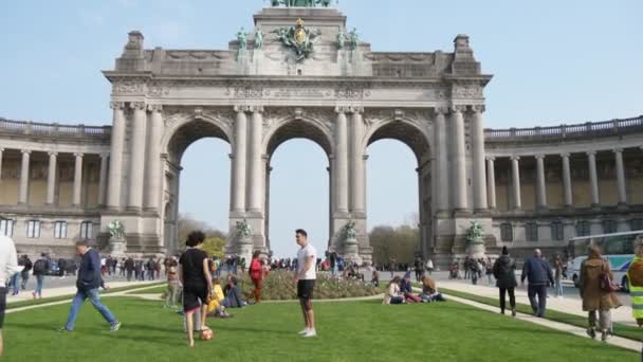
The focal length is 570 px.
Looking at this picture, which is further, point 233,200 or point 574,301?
point 233,200

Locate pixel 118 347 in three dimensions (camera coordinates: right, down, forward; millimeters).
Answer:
(-3941, 3241, 11039)

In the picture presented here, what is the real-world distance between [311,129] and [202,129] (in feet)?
39.4

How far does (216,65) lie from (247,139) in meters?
8.29

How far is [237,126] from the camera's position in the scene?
56.4 m

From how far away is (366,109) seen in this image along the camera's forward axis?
57.2m

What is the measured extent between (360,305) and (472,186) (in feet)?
125

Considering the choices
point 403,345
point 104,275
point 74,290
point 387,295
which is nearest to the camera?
point 403,345

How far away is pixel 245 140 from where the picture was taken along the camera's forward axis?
56281mm

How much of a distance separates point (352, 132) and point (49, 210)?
3448 cm

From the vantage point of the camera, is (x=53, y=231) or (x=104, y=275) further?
(x=53, y=231)

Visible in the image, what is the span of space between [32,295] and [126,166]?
101ft

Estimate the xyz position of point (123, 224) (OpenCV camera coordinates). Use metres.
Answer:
(-18.87, 4.18, 53.97)

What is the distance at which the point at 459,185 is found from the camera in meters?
55.7

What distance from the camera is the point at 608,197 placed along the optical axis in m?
67.4

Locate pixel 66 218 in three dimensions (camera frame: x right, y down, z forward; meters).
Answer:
(-28.14, 4.14, 62.50)

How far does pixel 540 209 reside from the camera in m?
65.2

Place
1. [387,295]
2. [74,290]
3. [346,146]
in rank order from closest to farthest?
[387,295] → [74,290] → [346,146]

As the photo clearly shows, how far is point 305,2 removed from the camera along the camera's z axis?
63781mm

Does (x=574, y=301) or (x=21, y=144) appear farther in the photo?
(x=21, y=144)

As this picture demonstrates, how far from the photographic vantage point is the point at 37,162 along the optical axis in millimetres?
67875

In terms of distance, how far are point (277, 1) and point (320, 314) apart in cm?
5212

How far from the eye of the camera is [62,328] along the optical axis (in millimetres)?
13344
